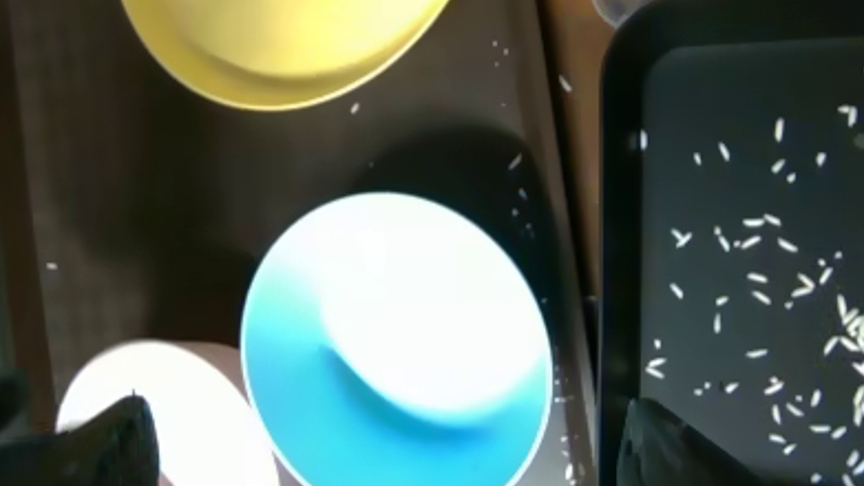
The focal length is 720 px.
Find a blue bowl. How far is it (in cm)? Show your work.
Position in the image: (403, 456)
Opposite edges: (267, 428), (530, 292)
Apparent span = √((530 - 267)² + (428 - 292)²) = 296 px
Real span ≈ 11.5 cm
Distance from the camera = focal length · real span / apparent span = 720 · 11.5 / 296 = 28.0 cm
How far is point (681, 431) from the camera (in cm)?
8.7
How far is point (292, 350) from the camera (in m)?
0.297
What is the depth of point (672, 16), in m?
0.251
